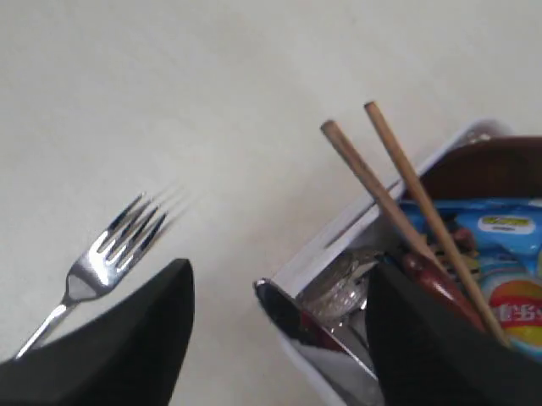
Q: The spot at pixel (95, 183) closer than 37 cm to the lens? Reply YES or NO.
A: YES
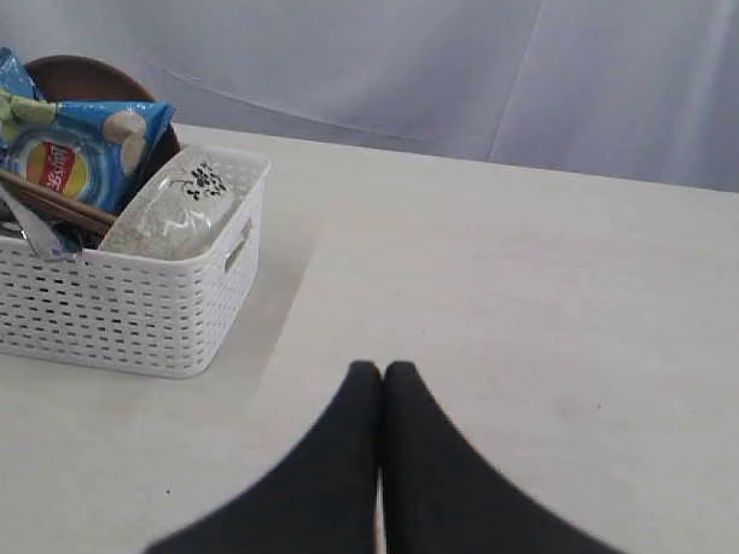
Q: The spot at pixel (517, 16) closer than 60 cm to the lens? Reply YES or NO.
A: NO
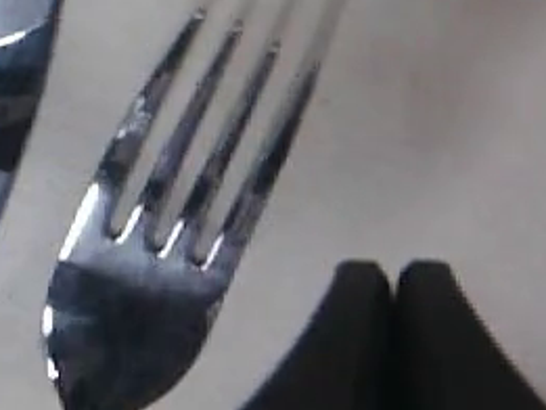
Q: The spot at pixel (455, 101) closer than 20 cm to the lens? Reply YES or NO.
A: YES
